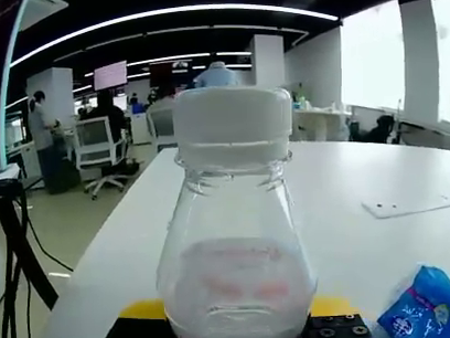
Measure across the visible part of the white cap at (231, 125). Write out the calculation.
Physical size ≈ 2.1 cm
Edges: (231, 86), (233, 167)
Size in the image = √((233 − 231)² + (167 − 86)²) = 81 px
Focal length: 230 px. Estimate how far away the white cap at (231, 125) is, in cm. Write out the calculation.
Distance from the camera = focal length × physical size ÷ size in the image = 230 × 2.1 ÷ 81 = 6.0 cm
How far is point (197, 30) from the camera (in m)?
4.248
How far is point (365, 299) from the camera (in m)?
0.187
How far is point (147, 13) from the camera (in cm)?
282.8
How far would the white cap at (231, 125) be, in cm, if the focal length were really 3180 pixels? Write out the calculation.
Distance from the camera = focal length × physical size ÷ size in the image = 3180 × 2.1 ÷ 81 = 82.4 cm
